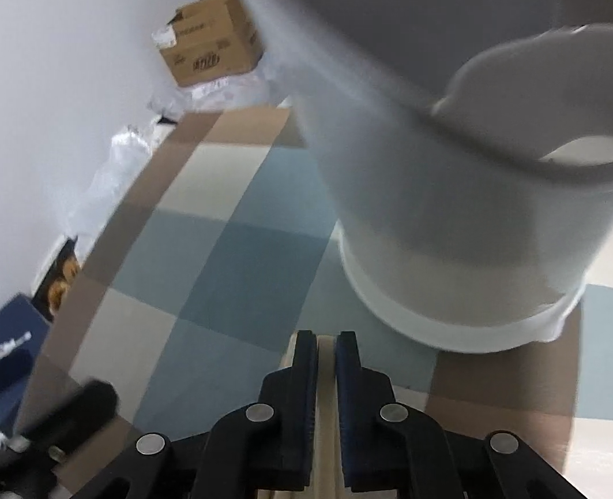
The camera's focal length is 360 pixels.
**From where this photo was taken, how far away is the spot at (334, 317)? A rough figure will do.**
Approx. 15 cm

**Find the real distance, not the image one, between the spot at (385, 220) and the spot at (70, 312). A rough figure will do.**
Approx. 21 cm

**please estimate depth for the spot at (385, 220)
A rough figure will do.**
Approx. 8 cm

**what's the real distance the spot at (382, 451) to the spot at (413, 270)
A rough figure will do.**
Approx. 5 cm

